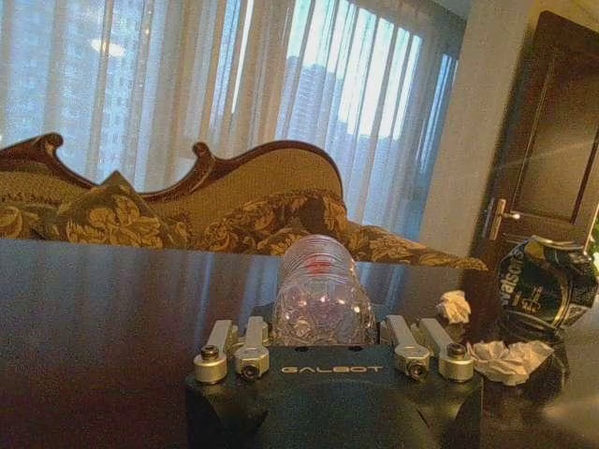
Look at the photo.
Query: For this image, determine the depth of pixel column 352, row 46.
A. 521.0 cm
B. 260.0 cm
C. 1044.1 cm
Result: B
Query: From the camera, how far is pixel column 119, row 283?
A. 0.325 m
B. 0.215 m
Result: A
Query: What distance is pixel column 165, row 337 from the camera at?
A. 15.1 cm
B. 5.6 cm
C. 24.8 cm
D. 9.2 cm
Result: C
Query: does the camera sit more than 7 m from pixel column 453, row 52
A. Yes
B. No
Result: B
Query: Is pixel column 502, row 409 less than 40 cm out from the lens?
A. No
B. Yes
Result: B
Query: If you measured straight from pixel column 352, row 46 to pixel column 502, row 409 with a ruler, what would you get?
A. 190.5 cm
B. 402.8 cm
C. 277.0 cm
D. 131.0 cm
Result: C
